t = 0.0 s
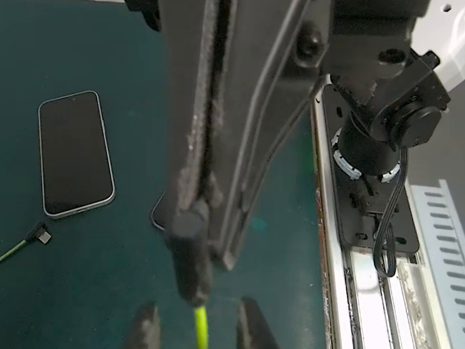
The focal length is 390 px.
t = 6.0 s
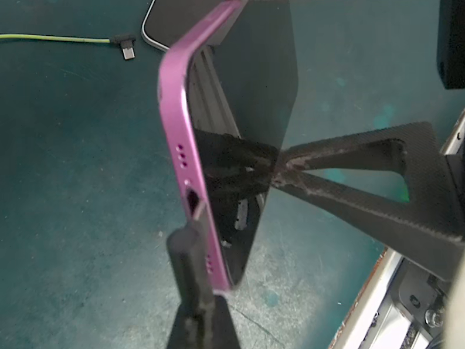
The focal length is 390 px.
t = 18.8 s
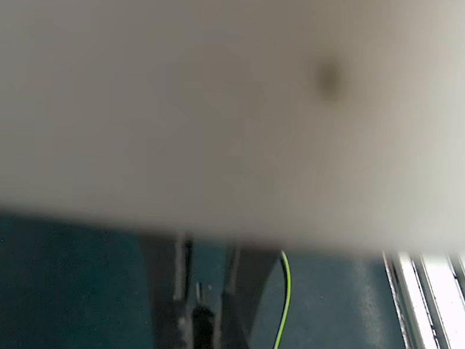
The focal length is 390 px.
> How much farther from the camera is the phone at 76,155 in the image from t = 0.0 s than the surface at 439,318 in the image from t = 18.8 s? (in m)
0.086 m
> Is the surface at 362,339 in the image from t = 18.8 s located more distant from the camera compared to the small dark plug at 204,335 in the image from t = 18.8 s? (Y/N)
Y
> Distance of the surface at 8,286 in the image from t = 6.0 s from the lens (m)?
0.253 m
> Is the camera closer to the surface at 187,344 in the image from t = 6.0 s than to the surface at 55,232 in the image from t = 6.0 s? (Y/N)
Y
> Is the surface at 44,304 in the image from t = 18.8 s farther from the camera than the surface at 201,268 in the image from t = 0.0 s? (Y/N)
Y
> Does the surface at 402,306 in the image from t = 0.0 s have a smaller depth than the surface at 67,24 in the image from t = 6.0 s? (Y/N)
N
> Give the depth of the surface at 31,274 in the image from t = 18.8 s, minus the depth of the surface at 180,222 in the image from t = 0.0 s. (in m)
0.273 m
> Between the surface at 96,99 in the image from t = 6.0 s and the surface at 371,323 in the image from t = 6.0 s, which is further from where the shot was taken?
The surface at 371,323 in the image from t = 6.0 s
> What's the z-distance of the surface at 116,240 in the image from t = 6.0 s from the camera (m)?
0.281 m
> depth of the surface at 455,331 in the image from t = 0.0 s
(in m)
0.364 m
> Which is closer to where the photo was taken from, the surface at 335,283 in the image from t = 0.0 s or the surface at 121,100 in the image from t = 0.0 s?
The surface at 335,283 in the image from t = 0.0 s
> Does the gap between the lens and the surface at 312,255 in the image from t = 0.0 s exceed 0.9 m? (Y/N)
N
